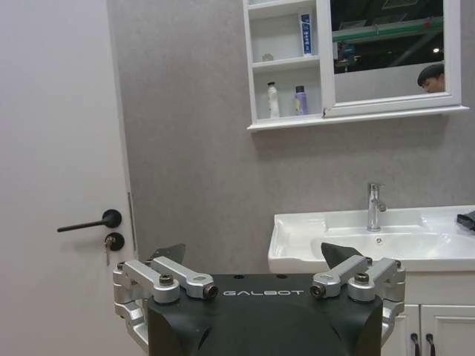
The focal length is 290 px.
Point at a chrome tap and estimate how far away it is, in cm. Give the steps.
Location: (376, 205)
Opposite edges: (376, 231), (377, 183)
Span in pixels = sqrt((377 - 376)**2 + (231 - 183)**2) = 48 px
Physical span ~ 19.3 cm
Distance from the camera = focal length * physical span / span in pixels = 290 * 19.3 / 48 = 116.6 cm
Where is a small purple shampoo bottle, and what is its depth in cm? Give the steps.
Location: (300, 96)
Opposite edges: (298, 86), (302, 114)
Span in pixels = sqrt((302 - 298)**2 + (114 - 86)**2) = 28 px
Physical span ~ 11.7 cm
Distance from the camera = focal length * physical span / span in pixels = 290 * 11.7 / 28 = 121.2 cm
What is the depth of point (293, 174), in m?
1.26
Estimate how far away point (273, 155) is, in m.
1.27
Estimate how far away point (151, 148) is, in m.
1.35
